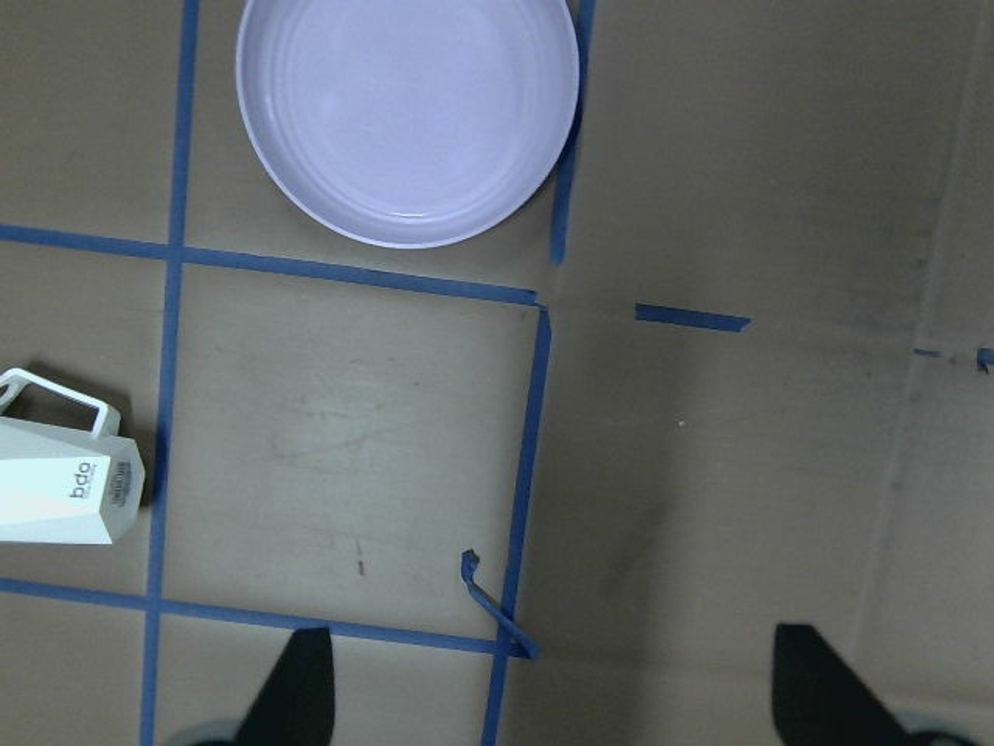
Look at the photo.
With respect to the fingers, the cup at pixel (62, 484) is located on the left.
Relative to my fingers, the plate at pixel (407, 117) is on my left.
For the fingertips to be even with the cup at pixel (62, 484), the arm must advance 25.4cm.
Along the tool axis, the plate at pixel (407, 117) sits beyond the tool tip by 30.1cm.
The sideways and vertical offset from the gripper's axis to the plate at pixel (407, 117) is 7.0cm left and 18.5cm up.
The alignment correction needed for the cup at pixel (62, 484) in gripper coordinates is 26.7cm left and 3.2cm down.
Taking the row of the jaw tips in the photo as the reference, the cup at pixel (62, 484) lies above it.
